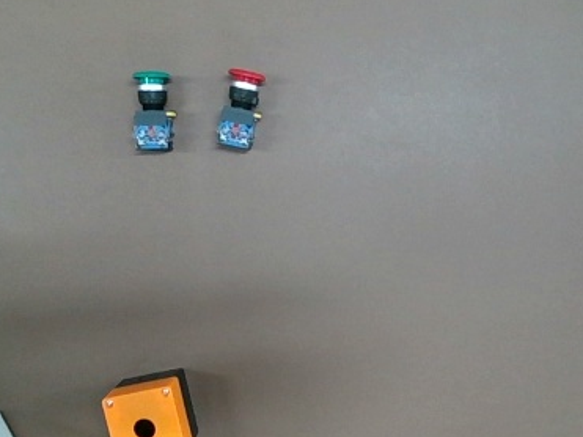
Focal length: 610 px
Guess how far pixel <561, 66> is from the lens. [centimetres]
63.0 centimeters.

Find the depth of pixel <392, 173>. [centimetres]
64.5 centimeters.

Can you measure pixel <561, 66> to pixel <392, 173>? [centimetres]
21.0 centimeters.

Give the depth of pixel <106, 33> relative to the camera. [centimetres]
65.1 centimeters.

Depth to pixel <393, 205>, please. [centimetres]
64.7 centimeters.

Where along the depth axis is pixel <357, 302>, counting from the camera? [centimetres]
65.4 centimeters.

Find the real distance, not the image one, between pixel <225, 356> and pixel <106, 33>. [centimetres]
36.4 centimeters.

